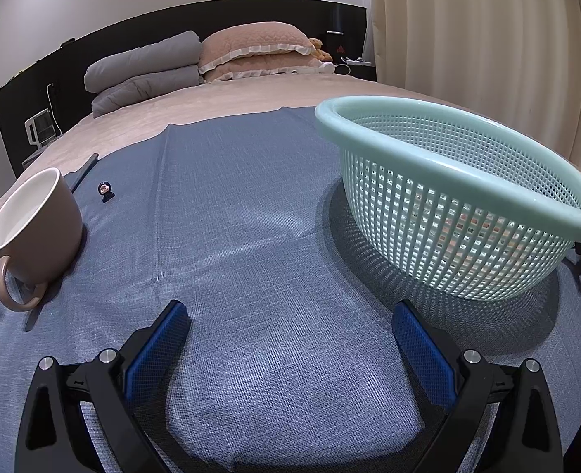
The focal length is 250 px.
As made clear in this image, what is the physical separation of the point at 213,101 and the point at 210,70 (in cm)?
75.6

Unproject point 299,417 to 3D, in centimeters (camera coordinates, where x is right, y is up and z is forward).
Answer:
(0.4, -7.2, 8.3)

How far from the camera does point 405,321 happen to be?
0.10 m

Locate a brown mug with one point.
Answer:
(37, 226)

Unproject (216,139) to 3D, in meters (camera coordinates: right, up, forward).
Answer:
(-0.092, 0.120, 0.293)

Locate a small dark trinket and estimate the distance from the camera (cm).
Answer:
[105, 192], 21.0 cm

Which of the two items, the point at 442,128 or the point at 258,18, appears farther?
the point at 258,18

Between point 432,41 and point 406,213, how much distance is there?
154.2 centimetres

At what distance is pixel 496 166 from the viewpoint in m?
0.18

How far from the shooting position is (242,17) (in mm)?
1143

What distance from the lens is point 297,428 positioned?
0.260 ft

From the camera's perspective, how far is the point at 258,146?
0.27 meters

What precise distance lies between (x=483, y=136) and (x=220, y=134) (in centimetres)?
31.1

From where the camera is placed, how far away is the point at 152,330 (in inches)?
3.34

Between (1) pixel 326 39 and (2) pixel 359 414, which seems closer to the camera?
(2) pixel 359 414

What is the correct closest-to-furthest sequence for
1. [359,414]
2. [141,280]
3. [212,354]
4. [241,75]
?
[359,414]
[212,354]
[141,280]
[241,75]

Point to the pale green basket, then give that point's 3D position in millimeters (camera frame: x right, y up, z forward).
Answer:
(454, 193), at (52, 13, 68)

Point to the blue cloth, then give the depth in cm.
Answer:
[247,218], 17.4 cm

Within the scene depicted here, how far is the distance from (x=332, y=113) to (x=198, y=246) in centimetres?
11.3

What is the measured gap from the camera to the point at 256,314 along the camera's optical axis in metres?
0.12

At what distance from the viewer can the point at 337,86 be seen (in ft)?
2.18
